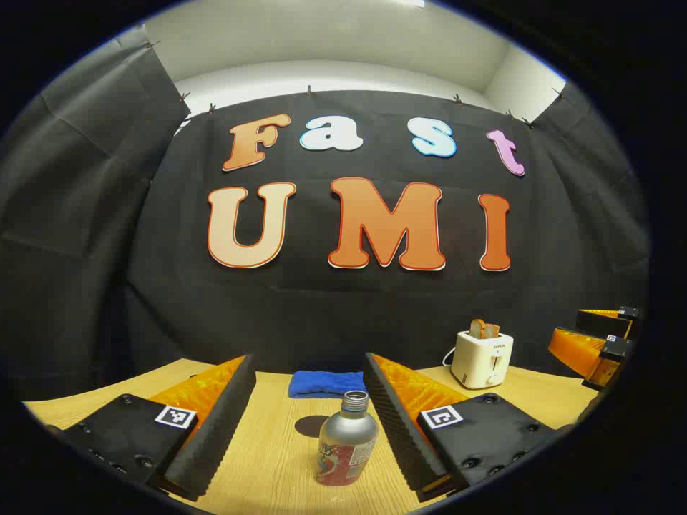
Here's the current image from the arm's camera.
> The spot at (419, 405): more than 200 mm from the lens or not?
no
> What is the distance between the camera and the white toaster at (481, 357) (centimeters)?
The camera is 52.7 cm from the white toaster at (481, 357).
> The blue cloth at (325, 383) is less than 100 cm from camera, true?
yes
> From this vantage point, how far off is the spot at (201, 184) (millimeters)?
Depth: 746 mm.
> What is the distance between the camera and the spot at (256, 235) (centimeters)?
Looks like 71.9 cm.
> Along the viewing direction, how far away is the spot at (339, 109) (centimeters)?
Somewhere near 80.2 cm.
